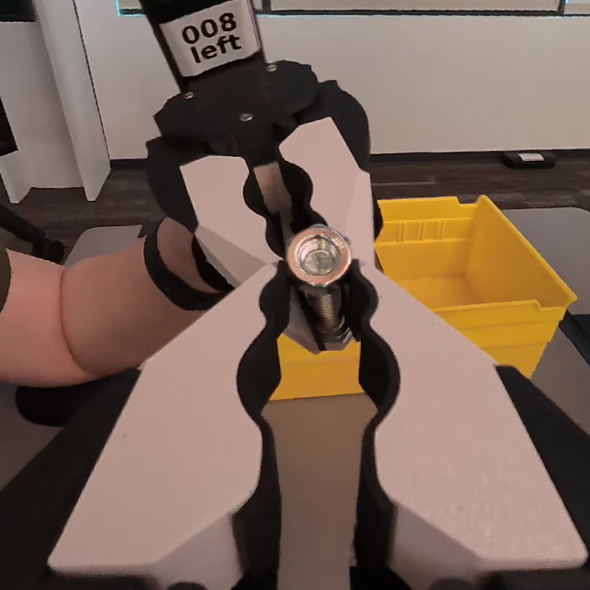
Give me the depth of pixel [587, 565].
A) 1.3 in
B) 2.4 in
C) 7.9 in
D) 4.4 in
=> B
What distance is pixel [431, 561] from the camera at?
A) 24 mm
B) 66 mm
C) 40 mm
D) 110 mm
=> B
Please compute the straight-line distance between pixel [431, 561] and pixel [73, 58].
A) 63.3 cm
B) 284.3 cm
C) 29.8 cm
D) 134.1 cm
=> B
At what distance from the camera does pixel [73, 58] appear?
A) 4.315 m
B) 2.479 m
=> B
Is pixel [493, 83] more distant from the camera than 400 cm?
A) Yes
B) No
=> B
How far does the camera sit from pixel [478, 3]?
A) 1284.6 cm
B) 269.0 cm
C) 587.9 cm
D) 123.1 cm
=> B
